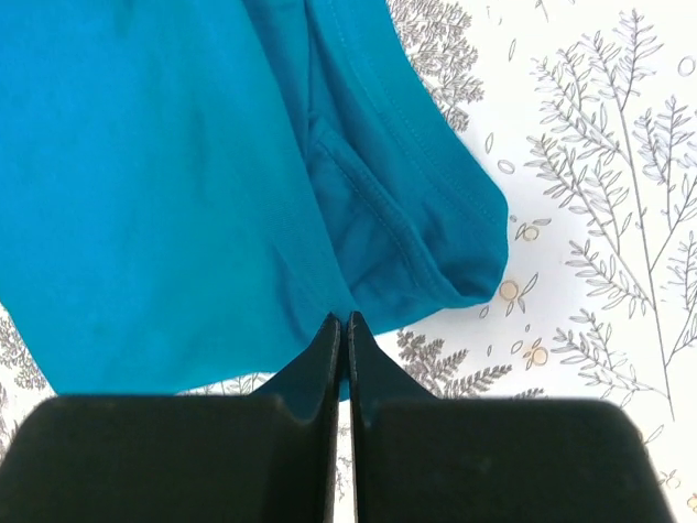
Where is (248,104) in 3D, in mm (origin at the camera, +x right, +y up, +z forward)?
(-41, 64, 176)

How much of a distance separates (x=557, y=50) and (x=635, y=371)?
0.139 m

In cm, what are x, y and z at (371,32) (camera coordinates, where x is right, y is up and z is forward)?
(0.9, 9.3, 17.5)

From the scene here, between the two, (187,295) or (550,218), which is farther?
(187,295)

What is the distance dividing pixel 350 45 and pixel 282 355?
5.45 inches

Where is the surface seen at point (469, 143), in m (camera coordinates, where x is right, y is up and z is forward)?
(0.051, 0.050, 0.182)

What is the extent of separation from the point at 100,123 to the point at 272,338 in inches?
5.08

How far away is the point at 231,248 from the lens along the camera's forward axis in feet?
0.656

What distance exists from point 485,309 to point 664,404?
8.8 centimetres

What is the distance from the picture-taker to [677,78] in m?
0.163

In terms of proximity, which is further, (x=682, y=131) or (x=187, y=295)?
(x=187, y=295)

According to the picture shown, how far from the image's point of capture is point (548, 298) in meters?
0.188

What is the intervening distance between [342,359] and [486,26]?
148 mm

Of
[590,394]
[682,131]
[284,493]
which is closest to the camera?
[284,493]

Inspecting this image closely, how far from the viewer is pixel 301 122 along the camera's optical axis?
180mm

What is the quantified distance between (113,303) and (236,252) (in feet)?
0.241

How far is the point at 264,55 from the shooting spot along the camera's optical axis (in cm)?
17.6

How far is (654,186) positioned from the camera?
0.172 meters

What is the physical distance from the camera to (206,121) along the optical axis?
18.9cm

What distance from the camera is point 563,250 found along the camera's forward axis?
183mm

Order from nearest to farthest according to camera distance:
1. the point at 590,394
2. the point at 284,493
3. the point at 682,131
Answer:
the point at 284,493 → the point at 682,131 → the point at 590,394

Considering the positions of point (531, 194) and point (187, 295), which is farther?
point (187, 295)

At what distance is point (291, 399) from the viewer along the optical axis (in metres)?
0.077
